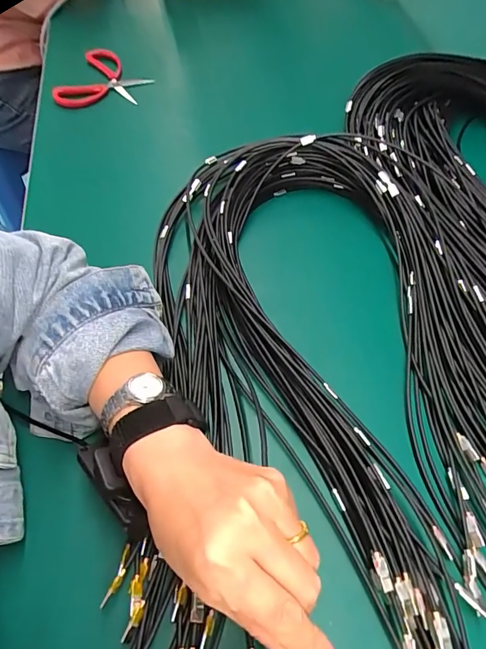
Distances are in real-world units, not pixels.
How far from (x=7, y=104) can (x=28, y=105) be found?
0.050m

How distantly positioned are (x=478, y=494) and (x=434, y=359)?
119 millimetres

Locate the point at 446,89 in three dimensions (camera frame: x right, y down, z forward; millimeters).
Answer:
(280, -323, 580)

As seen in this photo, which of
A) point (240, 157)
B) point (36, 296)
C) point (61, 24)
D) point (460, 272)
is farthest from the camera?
point (61, 24)

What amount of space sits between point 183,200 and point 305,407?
271 millimetres

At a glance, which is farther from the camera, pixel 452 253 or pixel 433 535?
pixel 452 253

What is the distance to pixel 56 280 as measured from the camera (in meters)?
0.327

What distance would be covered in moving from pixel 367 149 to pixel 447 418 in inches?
13.28

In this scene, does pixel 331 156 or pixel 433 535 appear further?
pixel 331 156

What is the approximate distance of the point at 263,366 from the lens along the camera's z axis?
1.267 ft

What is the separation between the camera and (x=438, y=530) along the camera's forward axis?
12.65 inches

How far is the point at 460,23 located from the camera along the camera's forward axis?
39.82 inches

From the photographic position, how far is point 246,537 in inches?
7.46

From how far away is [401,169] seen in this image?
1.642 feet

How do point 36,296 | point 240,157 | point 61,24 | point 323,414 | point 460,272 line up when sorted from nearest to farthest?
point 36,296 < point 323,414 < point 460,272 < point 240,157 < point 61,24

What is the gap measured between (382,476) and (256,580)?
0.591 ft

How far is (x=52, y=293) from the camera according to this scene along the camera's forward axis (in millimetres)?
324

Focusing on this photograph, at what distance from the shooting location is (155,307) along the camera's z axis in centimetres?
37.9

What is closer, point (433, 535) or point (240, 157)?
point (433, 535)

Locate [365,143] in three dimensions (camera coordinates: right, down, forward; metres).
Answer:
(0.151, -0.222, 0.517)

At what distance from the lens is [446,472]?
346mm

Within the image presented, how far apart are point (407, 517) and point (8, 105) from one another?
3.264ft

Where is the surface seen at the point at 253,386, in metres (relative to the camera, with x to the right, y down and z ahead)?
(0.010, 0.057, 0.388)
